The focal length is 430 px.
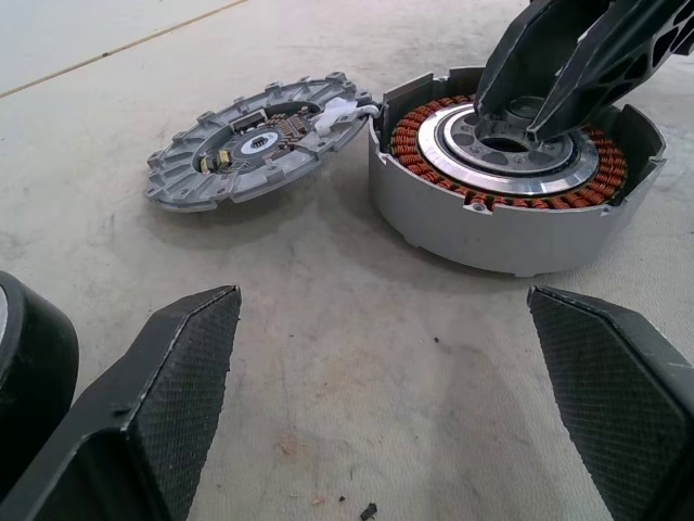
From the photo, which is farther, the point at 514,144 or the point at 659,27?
the point at 514,144

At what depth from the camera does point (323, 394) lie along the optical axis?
0.347ft

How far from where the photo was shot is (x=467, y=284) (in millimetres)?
129

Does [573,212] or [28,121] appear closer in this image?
[573,212]

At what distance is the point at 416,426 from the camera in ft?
0.327

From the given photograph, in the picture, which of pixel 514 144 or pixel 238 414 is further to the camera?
pixel 514 144

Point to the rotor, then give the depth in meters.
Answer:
(34, 369), 0.074 meters

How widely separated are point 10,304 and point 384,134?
12.2 centimetres

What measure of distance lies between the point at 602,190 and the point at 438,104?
2.63 inches

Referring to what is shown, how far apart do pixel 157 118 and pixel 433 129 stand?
134mm

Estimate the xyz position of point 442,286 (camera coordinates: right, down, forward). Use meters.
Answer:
(0.029, 0.007, 0.129)

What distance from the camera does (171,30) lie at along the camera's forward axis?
279mm

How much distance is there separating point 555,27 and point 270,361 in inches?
5.62

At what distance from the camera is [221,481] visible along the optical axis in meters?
0.092

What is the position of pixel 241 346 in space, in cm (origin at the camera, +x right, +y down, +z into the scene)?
(-2.9, 2.3, 11.6)

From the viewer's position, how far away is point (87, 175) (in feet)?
0.571

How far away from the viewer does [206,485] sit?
0.091 m

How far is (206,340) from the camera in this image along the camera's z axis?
82 mm
